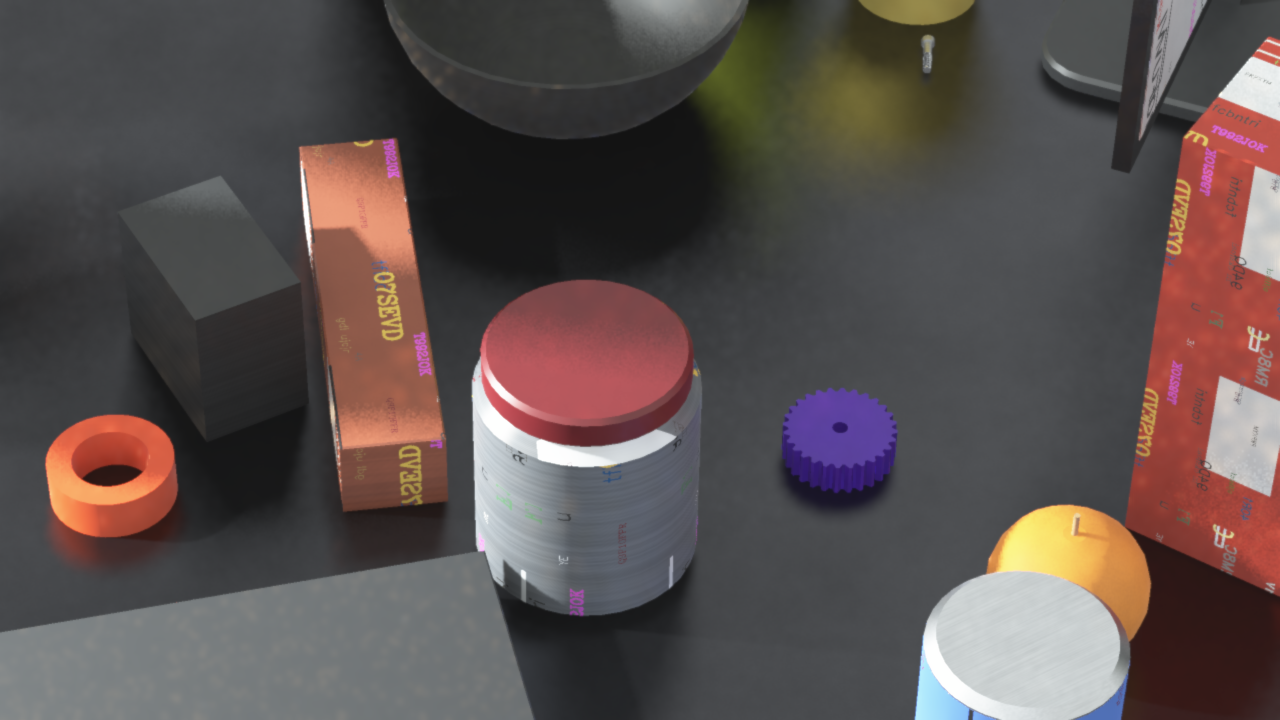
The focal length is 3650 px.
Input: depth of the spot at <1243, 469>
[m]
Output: 1.44
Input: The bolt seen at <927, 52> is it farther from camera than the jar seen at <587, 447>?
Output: yes
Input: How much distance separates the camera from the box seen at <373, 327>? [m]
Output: 1.53
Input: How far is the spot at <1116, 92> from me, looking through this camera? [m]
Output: 1.70
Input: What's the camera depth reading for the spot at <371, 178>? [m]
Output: 1.60
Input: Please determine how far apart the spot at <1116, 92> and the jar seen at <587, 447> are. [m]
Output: 0.42
